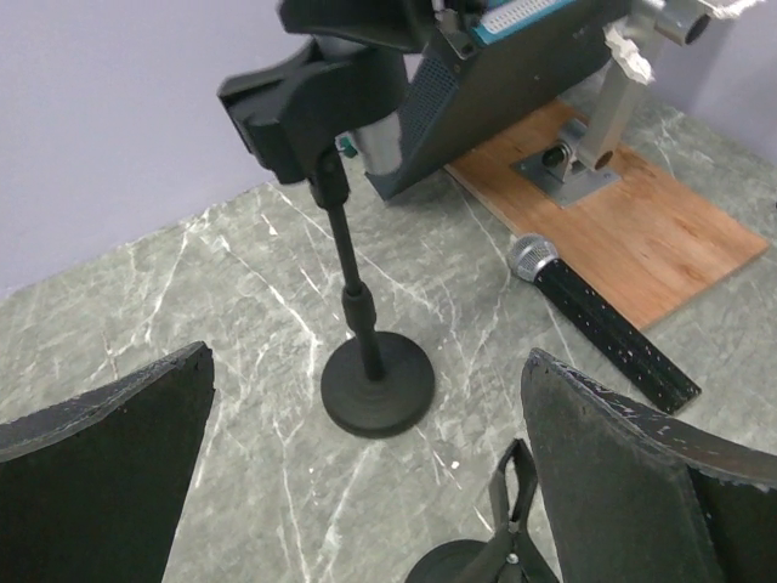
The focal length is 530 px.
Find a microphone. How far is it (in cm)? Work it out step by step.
Position in the image: (634, 355)
Edges: (516, 242), (683, 405)
Size in pixels = sqrt((683 - 516)^2 + (405 - 242)^2) = 233 px
Real size: about 22.1 cm
Distance = focal length * real size / size in pixels = 530 * 22.1 / 233 = 50.3 cm
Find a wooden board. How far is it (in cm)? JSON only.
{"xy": [648, 242], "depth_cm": 59.3}
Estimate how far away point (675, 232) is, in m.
0.600
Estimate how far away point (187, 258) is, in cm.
62.8
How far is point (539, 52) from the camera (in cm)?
49.7
